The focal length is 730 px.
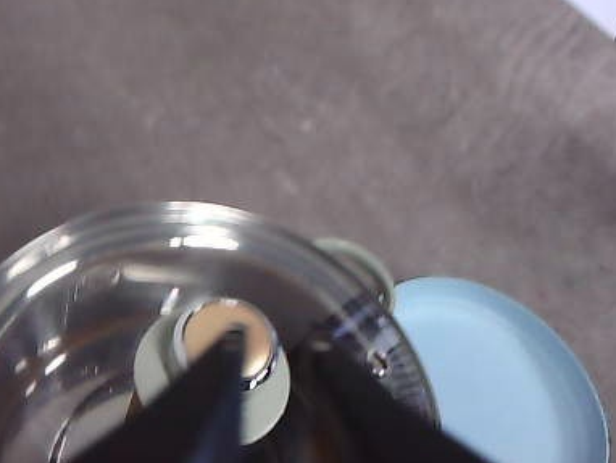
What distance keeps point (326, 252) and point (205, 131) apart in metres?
0.277

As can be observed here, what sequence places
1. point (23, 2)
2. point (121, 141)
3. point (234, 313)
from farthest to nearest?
point (23, 2) → point (121, 141) → point (234, 313)

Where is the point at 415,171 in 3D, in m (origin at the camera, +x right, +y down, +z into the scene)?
(0.105, -0.059, 0.720)

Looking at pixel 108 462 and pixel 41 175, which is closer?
pixel 108 462

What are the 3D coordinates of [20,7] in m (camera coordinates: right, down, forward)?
(-0.280, -0.219, 0.696)

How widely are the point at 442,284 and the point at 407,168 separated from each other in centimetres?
15.2

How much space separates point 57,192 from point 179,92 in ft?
0.568

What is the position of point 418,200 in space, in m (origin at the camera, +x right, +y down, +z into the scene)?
(0.104, -0.029, 0.696)

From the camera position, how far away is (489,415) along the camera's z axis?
56.3 cm

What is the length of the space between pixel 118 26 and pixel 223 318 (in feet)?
1.628

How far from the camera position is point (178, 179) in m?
0.619

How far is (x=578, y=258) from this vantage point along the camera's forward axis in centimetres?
71.1

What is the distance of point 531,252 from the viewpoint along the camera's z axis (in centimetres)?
69.6

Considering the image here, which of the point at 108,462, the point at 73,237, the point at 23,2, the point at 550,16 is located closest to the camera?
the point at 108,462

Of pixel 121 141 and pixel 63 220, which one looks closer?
pixel 63 220

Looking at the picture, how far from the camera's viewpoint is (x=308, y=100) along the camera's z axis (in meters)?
0.740

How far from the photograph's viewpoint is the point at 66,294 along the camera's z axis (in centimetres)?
38.7

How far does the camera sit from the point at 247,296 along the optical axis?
43.0 centimetres

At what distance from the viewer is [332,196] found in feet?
2.182

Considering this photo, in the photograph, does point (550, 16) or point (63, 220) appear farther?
point (550, 16)

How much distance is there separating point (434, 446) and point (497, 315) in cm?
55.2

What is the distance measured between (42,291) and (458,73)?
0.615m

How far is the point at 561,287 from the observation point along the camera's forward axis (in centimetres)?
67.8
